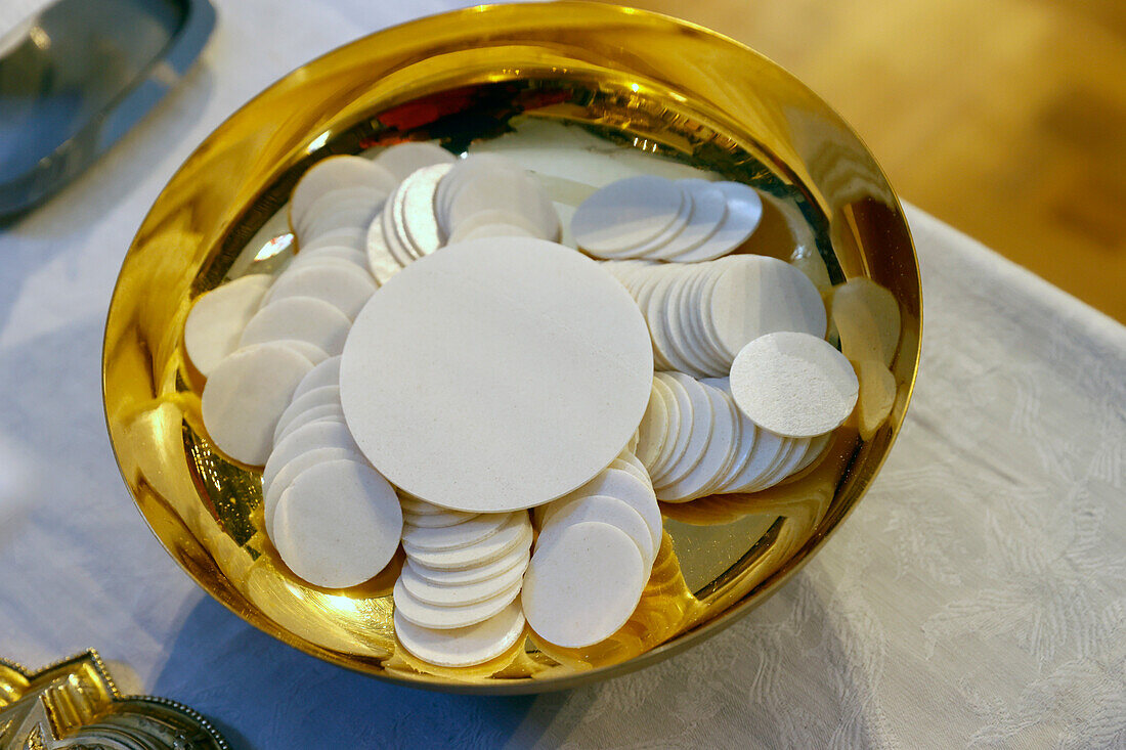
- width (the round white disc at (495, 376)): 70mm
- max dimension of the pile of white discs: 156mm
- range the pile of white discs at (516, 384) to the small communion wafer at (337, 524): 49mm
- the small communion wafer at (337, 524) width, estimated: 28mm
